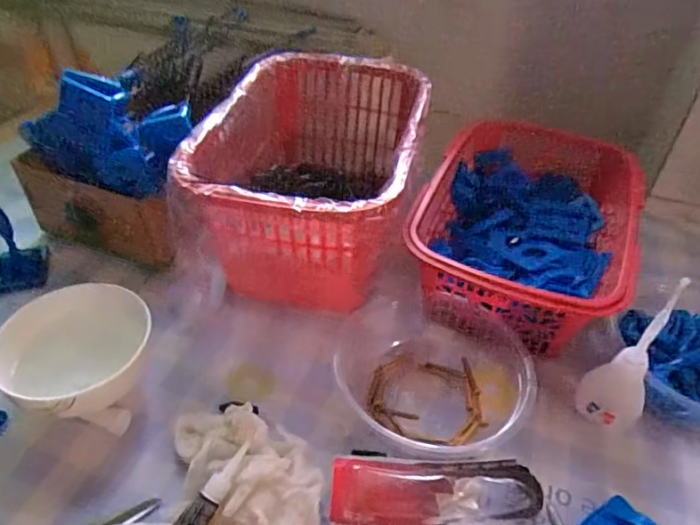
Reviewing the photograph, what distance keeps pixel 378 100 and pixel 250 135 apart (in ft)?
0.409

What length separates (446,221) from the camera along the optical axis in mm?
438

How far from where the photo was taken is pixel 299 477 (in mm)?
286

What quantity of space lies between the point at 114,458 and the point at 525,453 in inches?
9.57

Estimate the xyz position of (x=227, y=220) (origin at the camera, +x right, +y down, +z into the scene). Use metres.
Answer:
(-0.080, -0.028, 0.348)

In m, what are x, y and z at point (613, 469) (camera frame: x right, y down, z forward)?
(0.156, 0.123, 0.316)

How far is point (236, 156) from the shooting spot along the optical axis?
0.424 metres

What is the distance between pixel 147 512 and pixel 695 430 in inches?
12.82

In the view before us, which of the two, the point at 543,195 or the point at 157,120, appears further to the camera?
the point at 543,195

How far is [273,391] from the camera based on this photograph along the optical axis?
1.149ft

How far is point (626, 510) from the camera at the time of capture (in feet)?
0.944

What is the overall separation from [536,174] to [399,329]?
19.5 cm

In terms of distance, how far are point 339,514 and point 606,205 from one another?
0.314 m

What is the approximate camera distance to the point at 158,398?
0.341m

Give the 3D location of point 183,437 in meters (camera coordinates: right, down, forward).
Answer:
(-0.099, 0.104, 0.316)

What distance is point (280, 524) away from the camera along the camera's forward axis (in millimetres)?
269

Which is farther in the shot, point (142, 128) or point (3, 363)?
point (142, 128)

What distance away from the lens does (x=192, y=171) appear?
1.142 feet

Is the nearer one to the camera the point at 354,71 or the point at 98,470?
the point at 98,470

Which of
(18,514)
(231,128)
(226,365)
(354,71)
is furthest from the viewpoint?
(354,71)

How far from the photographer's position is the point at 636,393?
0.310 meters

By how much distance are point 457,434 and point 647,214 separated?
1.016ft

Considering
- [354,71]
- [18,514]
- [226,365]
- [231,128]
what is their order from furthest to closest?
[354,71], [231,128], [226,365], [18,514]
